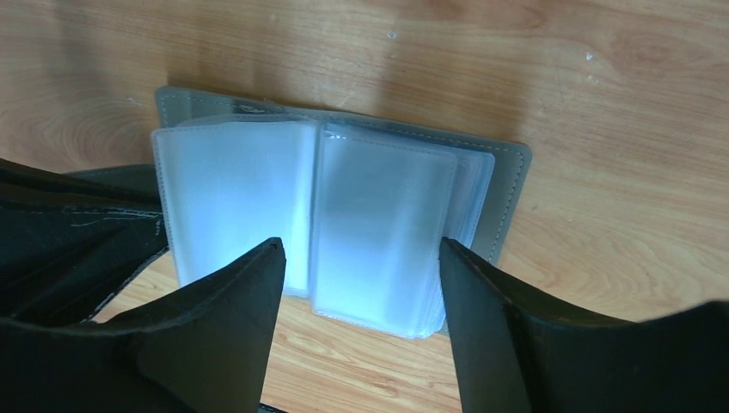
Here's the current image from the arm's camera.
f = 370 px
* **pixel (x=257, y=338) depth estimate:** 11.3cm.
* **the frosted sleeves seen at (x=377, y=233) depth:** 15.6cm.
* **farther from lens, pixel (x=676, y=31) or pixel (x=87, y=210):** Pixel (x=87, y=210).
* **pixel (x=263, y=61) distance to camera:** 15.2cm.
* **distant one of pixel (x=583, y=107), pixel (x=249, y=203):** Pixel (x=249, y=203).
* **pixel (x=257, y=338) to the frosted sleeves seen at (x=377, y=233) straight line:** 6.5cm.
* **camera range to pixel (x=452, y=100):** 14.2cm.
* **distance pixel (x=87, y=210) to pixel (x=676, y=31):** 21.5cm.
